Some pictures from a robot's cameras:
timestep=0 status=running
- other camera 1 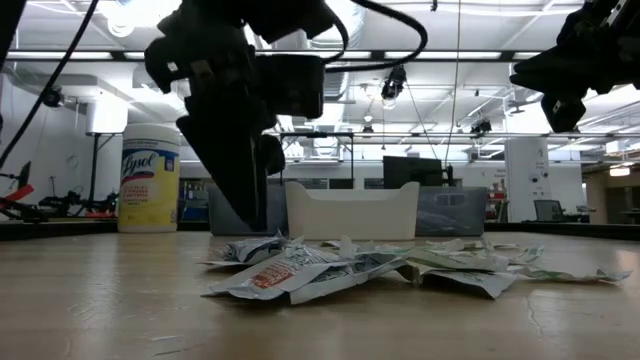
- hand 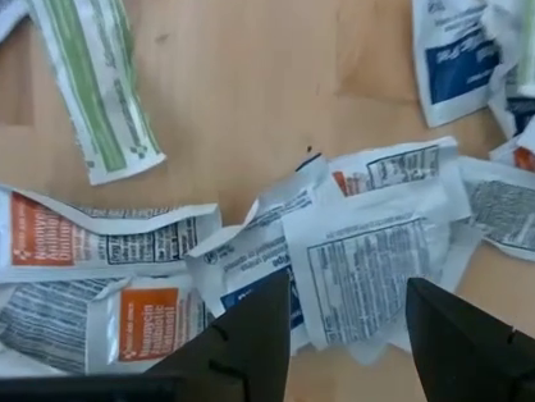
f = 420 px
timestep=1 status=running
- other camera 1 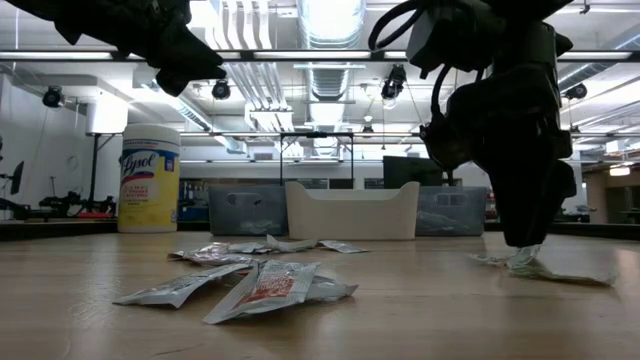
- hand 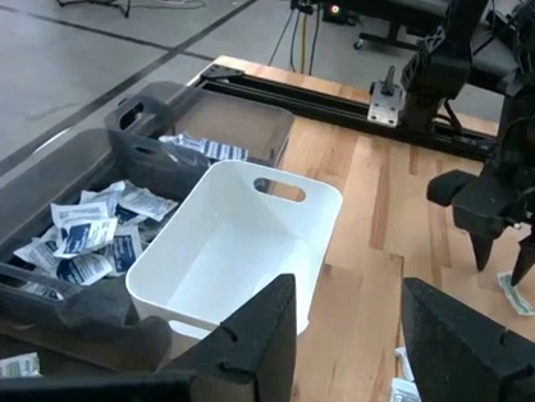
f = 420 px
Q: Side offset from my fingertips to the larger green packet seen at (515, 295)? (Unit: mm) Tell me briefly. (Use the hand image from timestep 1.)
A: Probably 214 millimetres to the right.
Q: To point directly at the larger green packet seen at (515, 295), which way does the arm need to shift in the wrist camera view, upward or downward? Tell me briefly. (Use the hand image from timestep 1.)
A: Should be down.
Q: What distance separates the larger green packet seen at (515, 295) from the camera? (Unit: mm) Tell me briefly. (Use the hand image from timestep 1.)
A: Around 466 millimetres.
